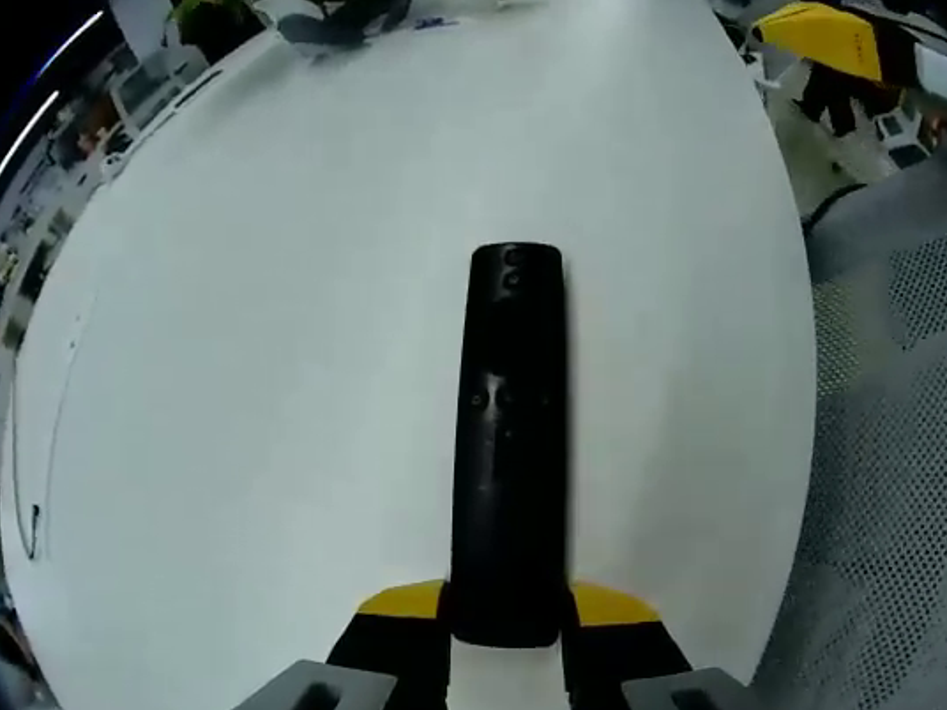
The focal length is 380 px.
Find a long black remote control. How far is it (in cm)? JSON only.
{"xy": [506, 592], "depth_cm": 10.4}
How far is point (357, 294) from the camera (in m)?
0.16
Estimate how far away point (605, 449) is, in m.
0.14
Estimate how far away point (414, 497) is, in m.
0.14
